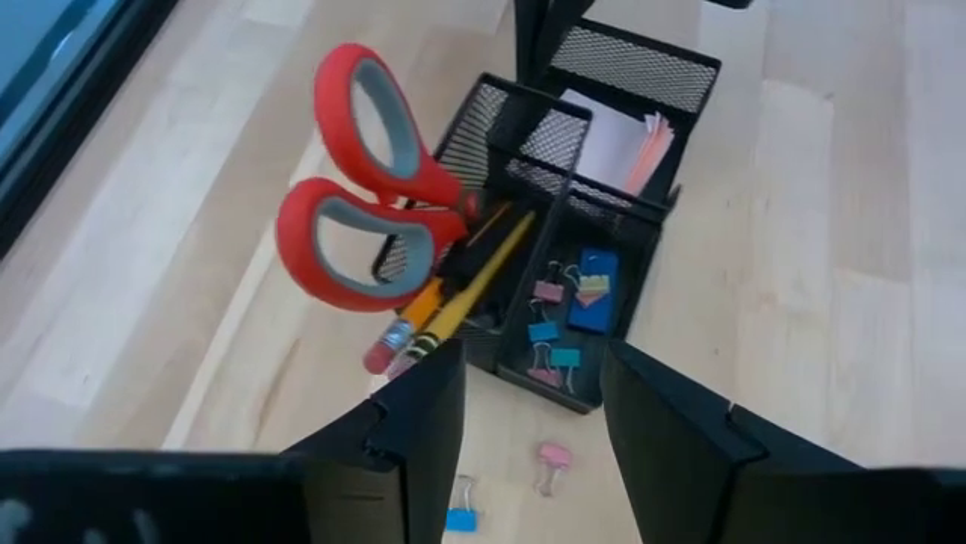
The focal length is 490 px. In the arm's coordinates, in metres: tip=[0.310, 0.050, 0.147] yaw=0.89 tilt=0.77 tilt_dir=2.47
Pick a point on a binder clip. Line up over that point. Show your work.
Binder clip: at (551, 452)
Spot straight below the gripper: (511, 437)
Offset right in the picture ≈ 0.021 m
Offset up in the picture ≈ -0.008 m
Picture right, in the arm's axes = (cos(yaw), sin(yaw)) = (cos(0.89), sin(0.89)) = (0.629, 0.777)
Picture up, in the arm's axes = (-sin(yaw), cos(yaw)) = (-0.777, 0.629)
Move = offset right × picture right + offset up × picture up = 0.021 × (0.629, 0.777) + (-0.008) × (-0.777, 0.629) = (0.019, 0.011) m
New position = tip + move = (0.310, 0.050) + (0.019, 0.011) = (0.329, 0.061) m
Length of the move = √(0.019² + 0.011²) = 0.022 m
Lined up before the move (within 0.02 m)? 0.022 ≥ 0.02, so no
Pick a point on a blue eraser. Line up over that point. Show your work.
Blue eraser: at (589, 318)
Spot straight below the gripper: (511, 437)
Offset right in the picture ≈ 0.044 m
Offset up in the picture ≈ 0.061 m
Picture right, in the arm's axes = (cos(yaw), sin(yaw)) = (cos(0.89), sin(0.89)) = (0.629, 0.777)
Picture up, in the arm's axes = (-sin(yaw), cos(yaw)) = (-0.777, 0.629)
Move = offset right × picture right + offset up × picture up = 0.044 × (0.629, 0.777) + 0.061 × (-0.777, 0.629) = (-0.020, 0.073) m
New position = tip + move = (0.310, 0.050) + (-0.020, 0.073) = (0.290, 0.123) m
Length of the move = √((-0.020)² + 0.073²) = 0.076 m
Lined up before the move (within 0.02 m)? 0.076 ≥ 0.02, so no
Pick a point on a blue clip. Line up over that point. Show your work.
Blue clip: at (565, 355)
Spot straight below the gripper: (511, 437)
Offset right in the picture ≈ 0.031 m
Offset up in the picture ≈ 0.042 m
Picture right, in the arm's axes = (cos(yaw), sin(yaw)) = (cos(0.89), sin(0.89)) = (0.629, 0.777)
Picture up, in the arm's axes = (-sin(yaw), cos(yaw)) = (-0.777, 0.629)
Move = offset right × picture right + offset up × picture up = 0.031 × (0.629, 0.777) + 0.042 × (-0.777, 0.629) = (-0.013, 0.051) m
New position = tip + move = (0.310, 0.050) + (-0.013, 0.051) = (0.297, 0.101) m
Length of the move = √((-0.013)² + 0.051²) = 0.053 m
Lined up before the move (within 0.02 m)? 0.053 ≥ 0.02, so no
